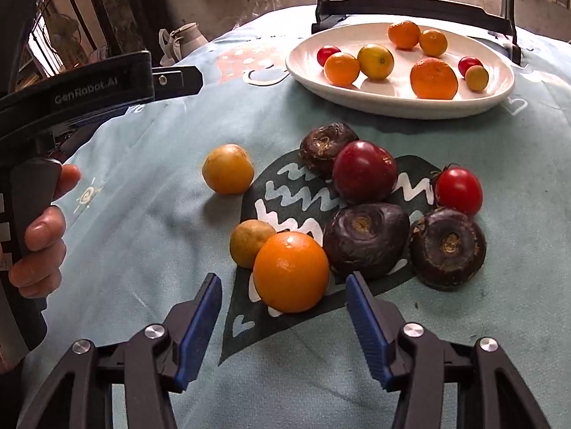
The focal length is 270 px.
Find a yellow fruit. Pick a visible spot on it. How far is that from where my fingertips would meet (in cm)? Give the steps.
Where the fingertips would meet: at (287, 284), depth ≈ 12.9 cm
Yellow fruit: at (227, 168), depth ≈ 17.8 cm
Forward = object depth − fingertip depth = 17.8 − 12.9 = 4.9 cm
Right of the fingertips ≈ -4.0 cm
Down from the fingertips ≈ -6.4 cm
Total distance = √(forward² + right² + down²) = √(4.9² + (-4.0)² + (-6.4)²) = 9.0 cm
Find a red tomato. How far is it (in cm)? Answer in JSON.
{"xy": [459, 185], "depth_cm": 12.8}
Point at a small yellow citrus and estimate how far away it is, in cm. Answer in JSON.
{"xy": [250, 243], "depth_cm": 14.4}
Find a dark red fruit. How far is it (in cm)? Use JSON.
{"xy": [363, 171], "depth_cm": 14.6}
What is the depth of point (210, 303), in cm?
10.1
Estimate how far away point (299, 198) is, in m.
0.18
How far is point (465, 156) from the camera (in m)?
0.17
